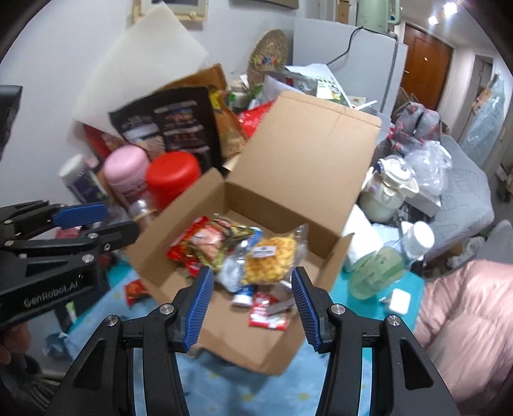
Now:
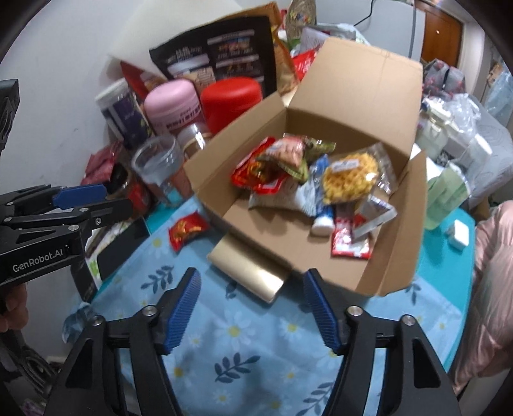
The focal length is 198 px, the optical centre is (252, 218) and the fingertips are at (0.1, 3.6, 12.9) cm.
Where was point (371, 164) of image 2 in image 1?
[286, 254]
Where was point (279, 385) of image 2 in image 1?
[204, 414]
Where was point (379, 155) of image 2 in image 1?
[301, 239]
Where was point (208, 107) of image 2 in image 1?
[151, 188]
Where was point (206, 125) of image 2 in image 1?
[152, 200]
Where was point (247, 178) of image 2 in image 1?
[181, 255]
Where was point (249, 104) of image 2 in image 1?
[184, 187]
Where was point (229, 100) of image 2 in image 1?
[166, 183]
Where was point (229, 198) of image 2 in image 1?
[167, 269]
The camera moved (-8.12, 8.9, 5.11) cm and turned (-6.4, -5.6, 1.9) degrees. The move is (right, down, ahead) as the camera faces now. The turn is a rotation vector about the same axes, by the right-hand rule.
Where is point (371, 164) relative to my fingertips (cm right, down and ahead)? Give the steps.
Match in image 1: (286, 254)
Lens distortion: too large to triangulate
Depth by eye ≈ 22.0 cm
Right of the camera ≈ 15.8 cm
Down from the camera ≈ -7.0 cm
From the fingertips = (right, down, depth) − fingertips = (15.8, -7.0, 22.0) − (0.1, 3.6, 12.9) = (15.7, -10.6, 9.1) cm
Between the fingers? no
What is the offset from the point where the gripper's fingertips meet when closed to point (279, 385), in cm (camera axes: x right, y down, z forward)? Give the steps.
Match in image 1: (204, 414)
Lens distortion: too large to triangulate
Depth by eye ≈ 18.1 cm
Right of the camera ≈ 3.4 cm
Down from the camera ≈ 21.2 cm
From the fingertips = (right, down, depth) − fingertips = (3.4, 21.2, 18.1) − (0.1, 3.6, 12.9) = (3.3, 17.6, 5.2) cm
Between the fingers? no
